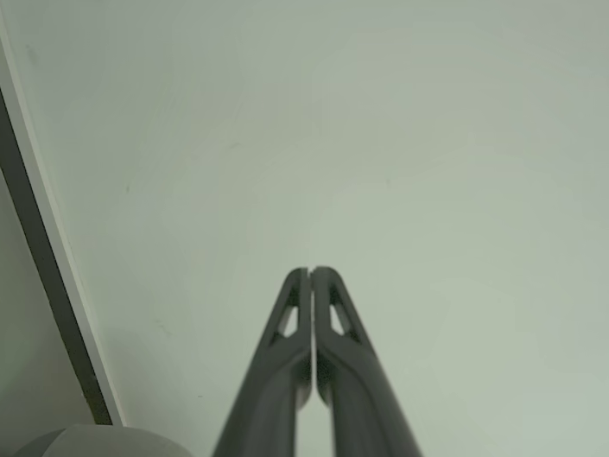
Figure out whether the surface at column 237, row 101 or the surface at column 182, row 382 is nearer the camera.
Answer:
surface at column 237, row 101
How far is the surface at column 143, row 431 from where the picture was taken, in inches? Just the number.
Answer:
26.6
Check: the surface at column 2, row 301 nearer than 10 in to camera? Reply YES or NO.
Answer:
NO
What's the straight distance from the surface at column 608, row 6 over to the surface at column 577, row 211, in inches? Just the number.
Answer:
11.5
